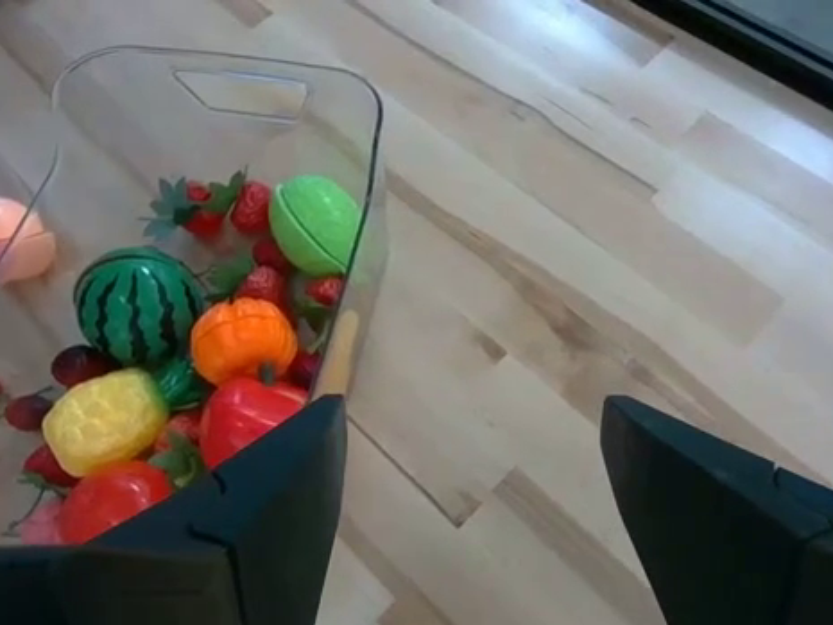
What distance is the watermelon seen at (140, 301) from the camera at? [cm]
about 28.8 centimetres
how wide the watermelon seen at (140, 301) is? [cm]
about 6.0 centimetres
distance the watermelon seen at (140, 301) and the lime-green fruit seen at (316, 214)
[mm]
about 99 millimetres
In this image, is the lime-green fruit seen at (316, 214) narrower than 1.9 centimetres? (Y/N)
N
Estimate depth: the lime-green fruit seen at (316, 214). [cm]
about 31.7 centimetres
